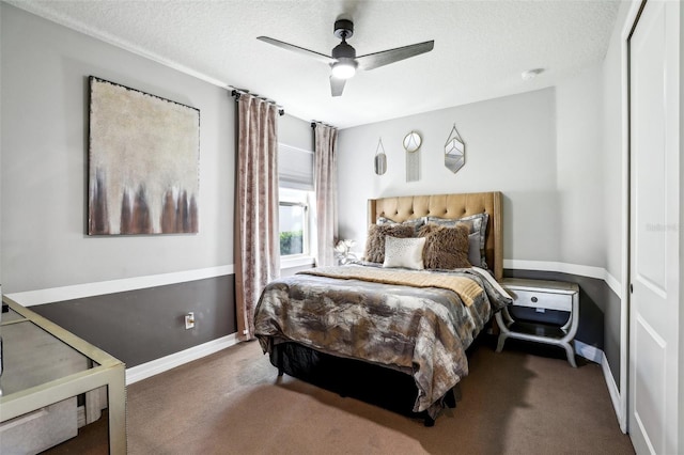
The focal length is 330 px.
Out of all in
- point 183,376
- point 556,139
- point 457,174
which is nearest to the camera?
point 183,376

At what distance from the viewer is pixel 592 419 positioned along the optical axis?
2057 mm

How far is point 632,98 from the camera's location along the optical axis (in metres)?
1.85

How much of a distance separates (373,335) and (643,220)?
157 centimetres

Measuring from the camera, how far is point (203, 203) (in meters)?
3.17

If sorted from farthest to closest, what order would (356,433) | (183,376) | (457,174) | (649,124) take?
1. (457,174)
2. (183,376)
3. (356,433)
4. (649,124)

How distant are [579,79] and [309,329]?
3404mm

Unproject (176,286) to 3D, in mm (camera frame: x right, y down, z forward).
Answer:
(-1496, 537, 2959)

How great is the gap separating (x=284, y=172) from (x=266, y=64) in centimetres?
145

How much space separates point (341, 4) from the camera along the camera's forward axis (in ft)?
6.89

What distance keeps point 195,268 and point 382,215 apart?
2367 mm

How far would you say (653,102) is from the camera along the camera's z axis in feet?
4.90

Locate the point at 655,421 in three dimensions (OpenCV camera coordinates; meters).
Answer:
(1.35, 0.84, 1.41)

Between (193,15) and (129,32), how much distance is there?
594 mm

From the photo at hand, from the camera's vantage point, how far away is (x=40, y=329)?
1.31 meters

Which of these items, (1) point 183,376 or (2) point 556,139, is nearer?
(1) point 183,376

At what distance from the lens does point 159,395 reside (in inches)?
94.9

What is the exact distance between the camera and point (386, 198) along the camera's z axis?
14.4ft

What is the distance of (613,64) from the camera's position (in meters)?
2.38

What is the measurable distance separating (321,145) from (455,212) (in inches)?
80.4

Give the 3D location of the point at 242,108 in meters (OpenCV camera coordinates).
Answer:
(-1.05, -1.25, 3.43)

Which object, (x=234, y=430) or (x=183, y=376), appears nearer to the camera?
(x=234, y=430)

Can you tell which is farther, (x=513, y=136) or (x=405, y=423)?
(x=513, y=136)
